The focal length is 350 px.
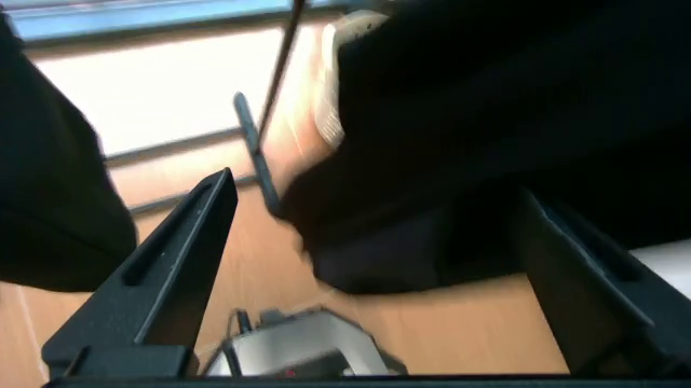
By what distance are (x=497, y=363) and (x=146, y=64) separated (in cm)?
145.1

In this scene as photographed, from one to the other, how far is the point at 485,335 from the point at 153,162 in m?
1.195

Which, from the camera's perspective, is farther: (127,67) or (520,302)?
(520,302)

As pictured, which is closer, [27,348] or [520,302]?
[27,348]

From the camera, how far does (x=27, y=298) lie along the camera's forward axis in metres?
0.842

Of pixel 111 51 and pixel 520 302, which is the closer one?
pixel 111 51

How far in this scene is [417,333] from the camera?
3.759 ft

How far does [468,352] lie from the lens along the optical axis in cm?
119.6

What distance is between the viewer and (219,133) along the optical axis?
0.977 m

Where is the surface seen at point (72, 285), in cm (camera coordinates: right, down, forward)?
(-27.2, 9.1, 34.8)

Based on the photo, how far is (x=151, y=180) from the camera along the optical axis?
91.6 cm

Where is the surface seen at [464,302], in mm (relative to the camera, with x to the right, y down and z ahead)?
(421, 375, 1212)

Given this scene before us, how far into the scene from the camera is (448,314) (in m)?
1.189

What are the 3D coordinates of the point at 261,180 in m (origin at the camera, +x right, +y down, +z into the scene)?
(-0.232, -0.040, 0.997)

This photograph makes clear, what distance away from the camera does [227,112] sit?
3.201 ft

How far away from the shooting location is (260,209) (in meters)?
1.000

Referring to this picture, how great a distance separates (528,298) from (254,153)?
1101 millimetres

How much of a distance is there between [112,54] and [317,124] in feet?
1.846

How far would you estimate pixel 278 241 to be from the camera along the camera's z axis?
1013 mm

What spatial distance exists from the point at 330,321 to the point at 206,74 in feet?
2.437

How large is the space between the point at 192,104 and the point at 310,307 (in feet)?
2.185
